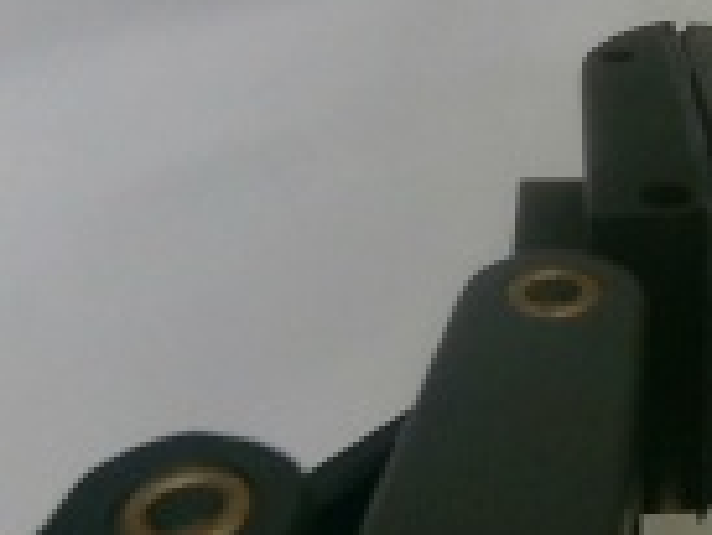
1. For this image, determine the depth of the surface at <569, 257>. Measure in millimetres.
roughly 82 mm
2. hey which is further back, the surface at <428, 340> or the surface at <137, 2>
the surface at <137, 2>
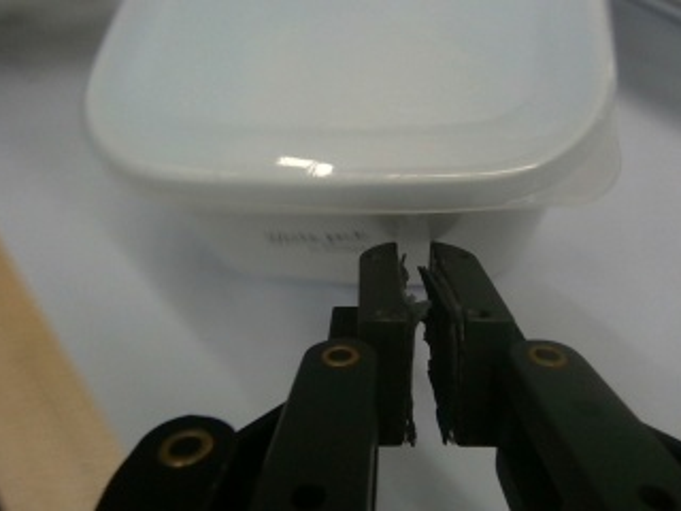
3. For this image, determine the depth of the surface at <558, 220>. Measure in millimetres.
roughly 143 mm
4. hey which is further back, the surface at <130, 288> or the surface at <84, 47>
the surface at <84, 47>
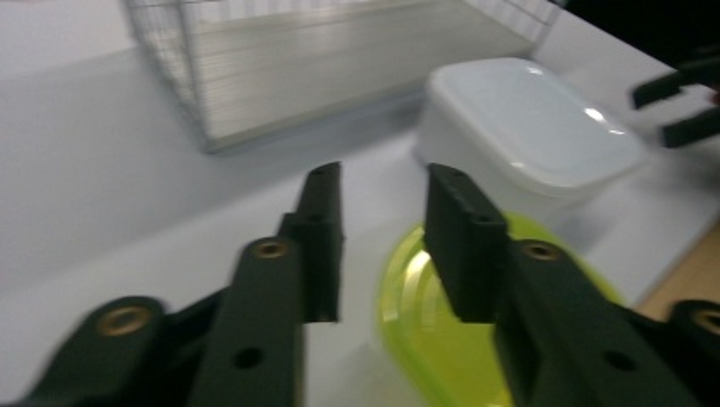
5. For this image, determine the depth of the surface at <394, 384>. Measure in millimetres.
roughly 177 mm
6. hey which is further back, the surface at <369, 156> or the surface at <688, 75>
the surface at <688, 75>
